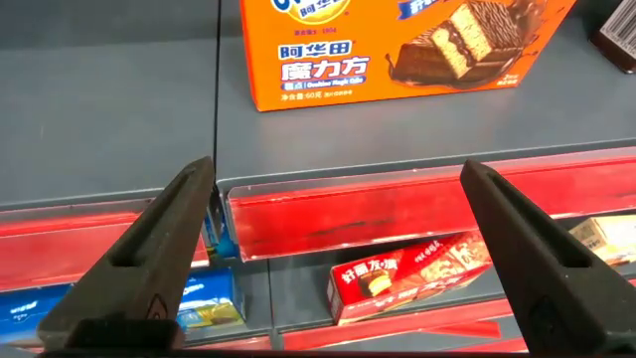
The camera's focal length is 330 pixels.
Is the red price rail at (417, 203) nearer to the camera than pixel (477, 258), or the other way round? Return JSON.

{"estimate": "red price rail at (417, 203)"}

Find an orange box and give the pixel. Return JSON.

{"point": [398, 50]}

